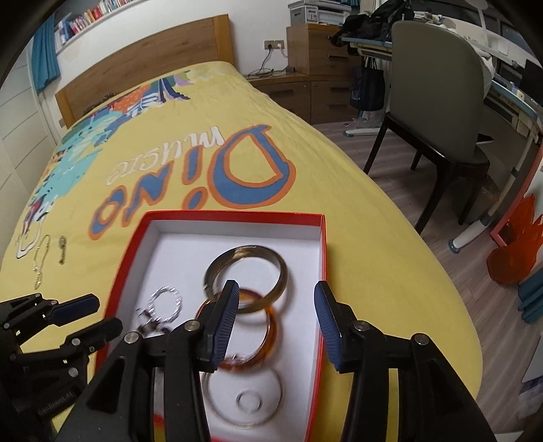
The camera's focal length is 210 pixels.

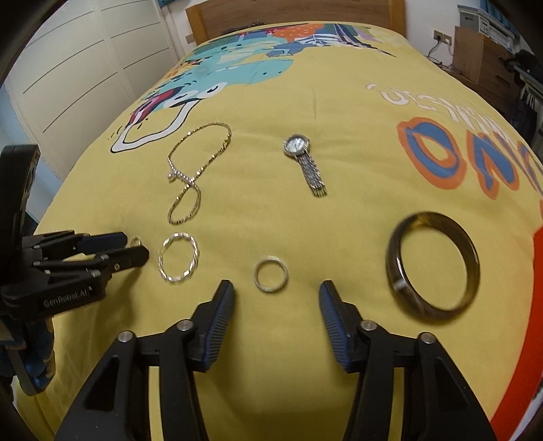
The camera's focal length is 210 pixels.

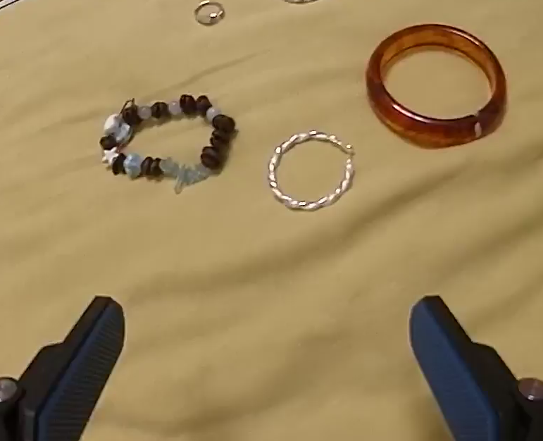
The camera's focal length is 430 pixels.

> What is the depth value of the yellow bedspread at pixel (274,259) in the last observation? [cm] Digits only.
18.6
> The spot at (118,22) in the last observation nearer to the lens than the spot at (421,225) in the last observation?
no
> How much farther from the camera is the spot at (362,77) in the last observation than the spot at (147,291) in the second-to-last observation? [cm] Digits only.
8.0
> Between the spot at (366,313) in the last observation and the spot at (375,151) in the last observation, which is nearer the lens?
spot at (366,313) in the last observation
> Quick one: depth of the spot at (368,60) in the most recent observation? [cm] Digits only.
21.7
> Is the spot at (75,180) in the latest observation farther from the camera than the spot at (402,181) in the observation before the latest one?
yes
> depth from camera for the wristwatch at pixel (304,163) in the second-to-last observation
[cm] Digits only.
16.6
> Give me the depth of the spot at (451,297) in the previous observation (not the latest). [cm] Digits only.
9.1
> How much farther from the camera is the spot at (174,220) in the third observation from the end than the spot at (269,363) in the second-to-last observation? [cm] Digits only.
12.0
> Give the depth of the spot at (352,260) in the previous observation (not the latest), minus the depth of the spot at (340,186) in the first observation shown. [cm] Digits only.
-16.3
